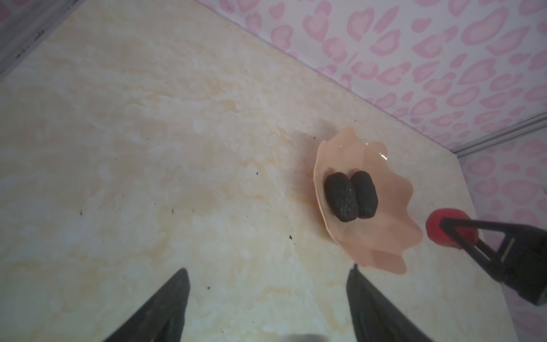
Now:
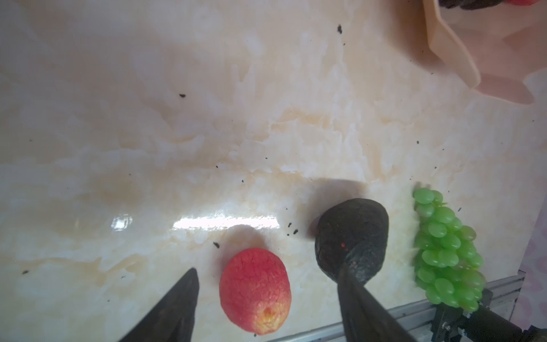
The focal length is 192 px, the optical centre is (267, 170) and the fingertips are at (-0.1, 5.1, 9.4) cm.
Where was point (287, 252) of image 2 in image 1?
out of view
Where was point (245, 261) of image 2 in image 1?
out of view
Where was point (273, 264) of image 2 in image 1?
out of view
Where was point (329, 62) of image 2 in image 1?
[287, 255]
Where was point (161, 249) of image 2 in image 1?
out of view
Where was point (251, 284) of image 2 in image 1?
out of view
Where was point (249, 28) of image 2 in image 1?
[243, 247]
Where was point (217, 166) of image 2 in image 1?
[222, 331]
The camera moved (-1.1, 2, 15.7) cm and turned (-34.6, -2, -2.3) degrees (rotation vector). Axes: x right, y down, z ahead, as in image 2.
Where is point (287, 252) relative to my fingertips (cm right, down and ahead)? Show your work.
In image 1: out of view, so can't triangulate
Depth: about 18.7 cm
Right of the camera: about 2.0 cm
Down from the camera: about 7.4 cm
Offset = (right, down, depth) - fingertips = (2.0, 7.4, 18.7) - (-0.1, 5.1, 9.4) = (2.1, 2.3, 9.3) cm
Is that point where the fingertips would close? no
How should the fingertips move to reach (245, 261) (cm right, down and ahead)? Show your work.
In image 1: out of view, so can't triangulate
Depth: about 14.3 cm
Right of the camera: about -1.6 cm
Down from the camera: about 6.3 cm
Offset = (right, down, depth) - fingertips = (-1.6, 6.3, 14.3) - (-0.1, 5.1, 9.4) = (-1.5, 1.2, 4.9) cm
Is that point where the fingertips would close? no
